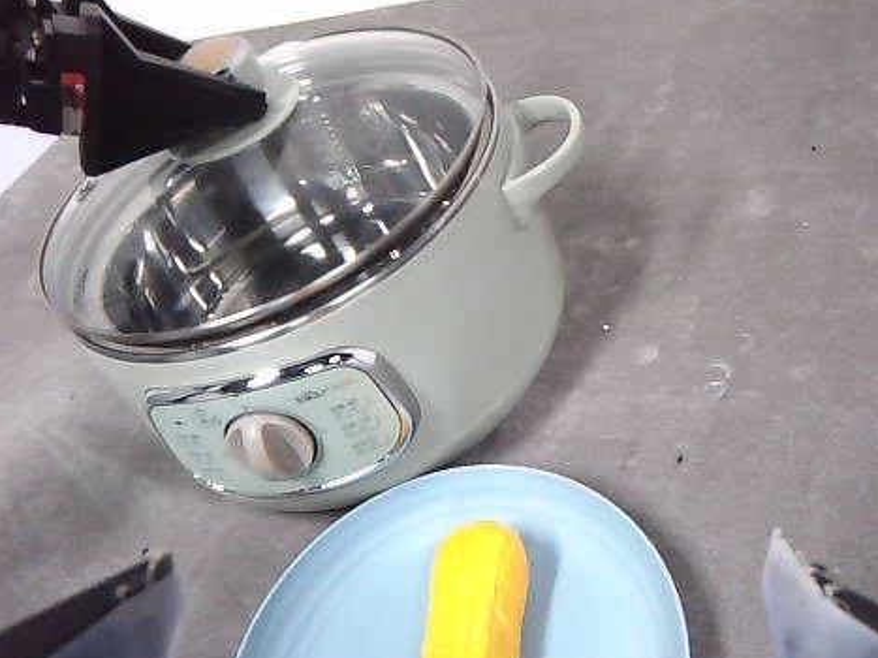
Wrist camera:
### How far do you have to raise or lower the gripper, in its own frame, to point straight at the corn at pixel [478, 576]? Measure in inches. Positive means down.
4.7

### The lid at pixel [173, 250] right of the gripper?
no

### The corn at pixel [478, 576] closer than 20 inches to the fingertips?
yes

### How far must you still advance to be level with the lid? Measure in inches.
14.8

